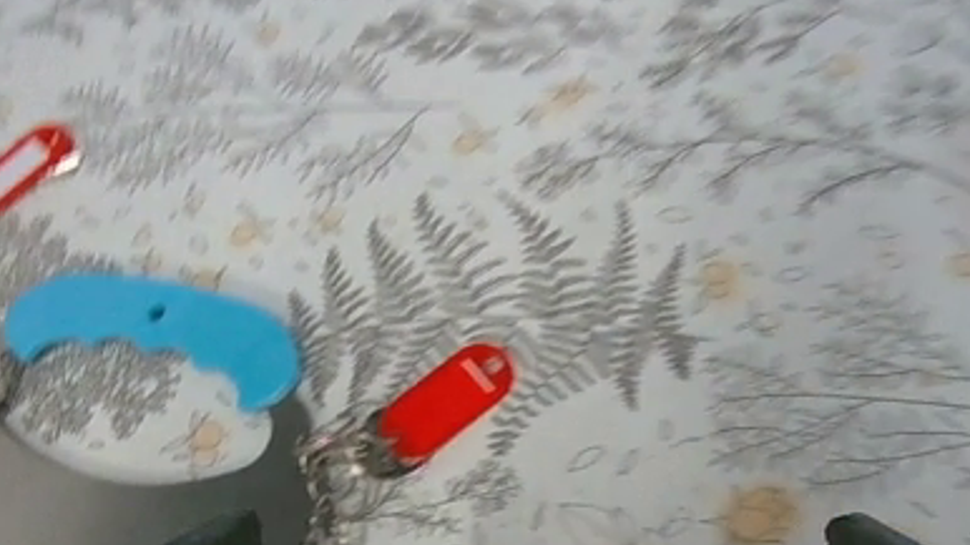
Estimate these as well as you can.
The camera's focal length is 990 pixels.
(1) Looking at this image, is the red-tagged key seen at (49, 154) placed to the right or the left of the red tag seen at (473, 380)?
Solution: left
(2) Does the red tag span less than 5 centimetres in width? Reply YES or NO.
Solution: YES
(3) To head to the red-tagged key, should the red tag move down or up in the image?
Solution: up
